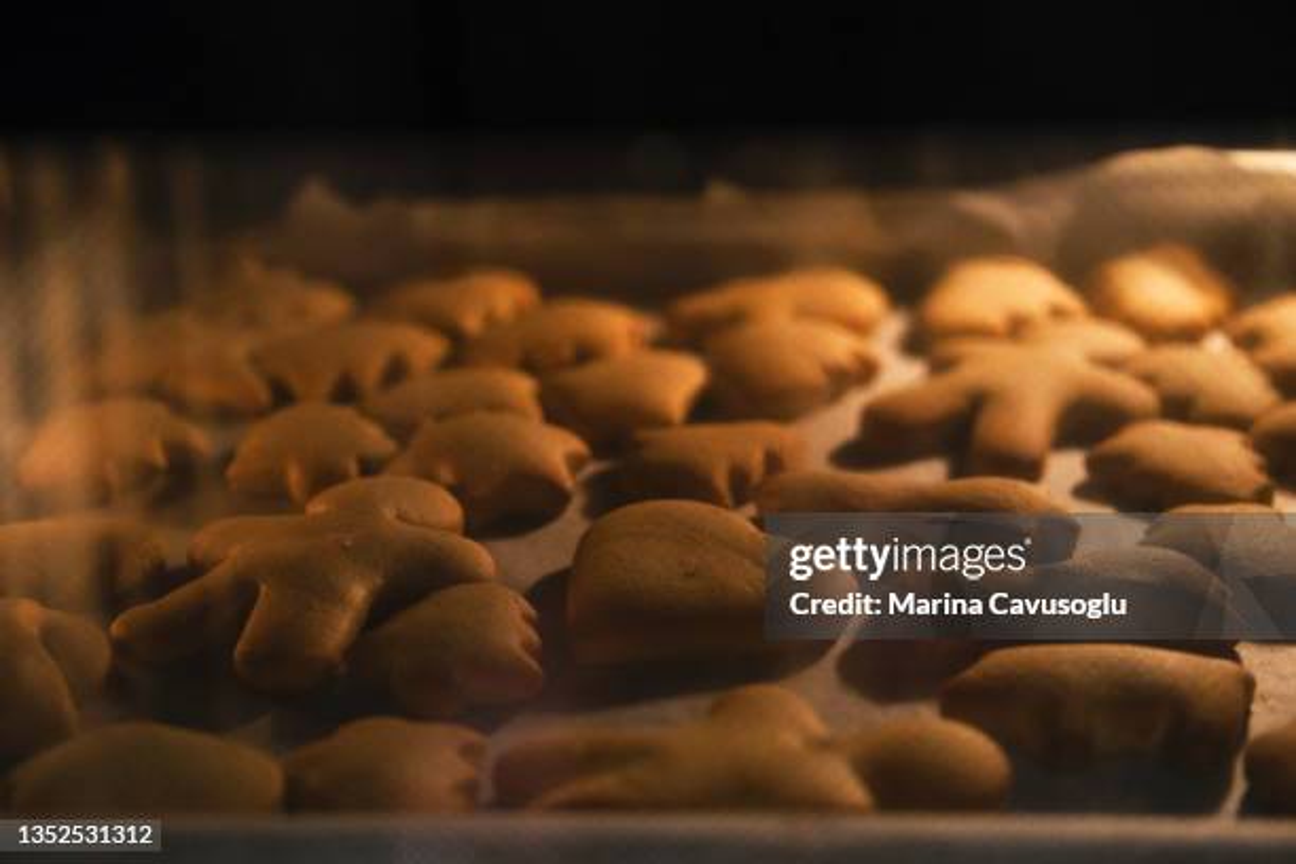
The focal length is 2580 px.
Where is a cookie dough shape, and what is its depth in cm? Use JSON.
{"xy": [752, 763], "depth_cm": 43.7}
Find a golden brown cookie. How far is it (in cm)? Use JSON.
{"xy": [299, 591], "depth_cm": 48.9}
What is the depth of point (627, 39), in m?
0.602
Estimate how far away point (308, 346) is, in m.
0.620
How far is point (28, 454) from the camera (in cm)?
55.7
